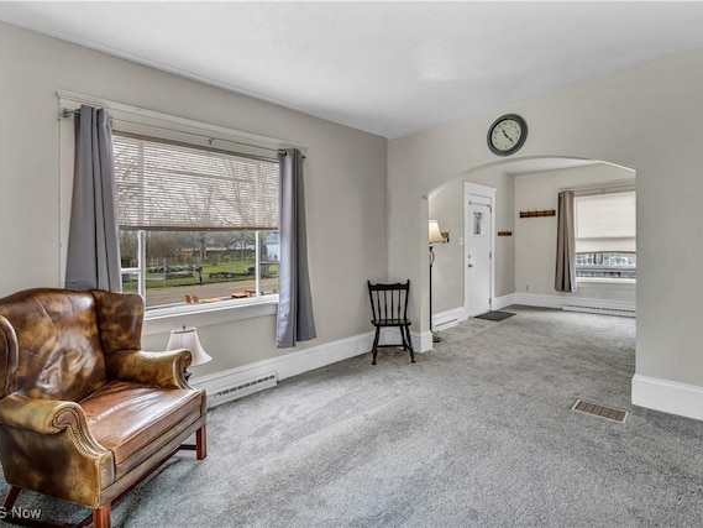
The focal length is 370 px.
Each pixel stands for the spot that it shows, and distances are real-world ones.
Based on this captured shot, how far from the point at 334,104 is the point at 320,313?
208 centimetres

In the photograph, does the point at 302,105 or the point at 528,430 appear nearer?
the point at 528,430

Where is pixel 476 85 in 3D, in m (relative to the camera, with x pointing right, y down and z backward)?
(1.06, -1.50, -3.09)

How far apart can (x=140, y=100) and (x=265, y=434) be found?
8.31ft

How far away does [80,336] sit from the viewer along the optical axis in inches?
87.4

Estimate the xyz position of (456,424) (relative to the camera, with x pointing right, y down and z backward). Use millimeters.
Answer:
(748, 1139, -2590)

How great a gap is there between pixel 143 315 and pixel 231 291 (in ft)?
2.83

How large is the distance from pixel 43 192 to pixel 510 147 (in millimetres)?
3621

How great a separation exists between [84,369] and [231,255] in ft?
4.63

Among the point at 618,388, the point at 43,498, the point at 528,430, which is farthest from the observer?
the point at 618,388

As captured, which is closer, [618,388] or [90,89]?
[90,89]

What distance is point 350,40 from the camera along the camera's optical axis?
2.40 meters

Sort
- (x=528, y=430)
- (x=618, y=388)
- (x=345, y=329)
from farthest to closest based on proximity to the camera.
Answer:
(x=345, y=329), (x=618, y=388), (x=528, y=430)

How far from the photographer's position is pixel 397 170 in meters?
4.50

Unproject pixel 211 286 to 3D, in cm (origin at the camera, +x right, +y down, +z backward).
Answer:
(-119, 19, -324)

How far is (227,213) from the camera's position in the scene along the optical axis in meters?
3.18

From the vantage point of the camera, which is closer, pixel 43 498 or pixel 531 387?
pixel 43 498

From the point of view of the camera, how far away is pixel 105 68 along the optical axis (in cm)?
261

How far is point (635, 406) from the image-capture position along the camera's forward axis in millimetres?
2759

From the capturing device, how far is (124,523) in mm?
1765

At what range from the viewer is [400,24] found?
2.23 m

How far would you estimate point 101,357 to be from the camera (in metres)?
2.31

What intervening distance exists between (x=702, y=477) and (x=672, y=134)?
2.27 metres
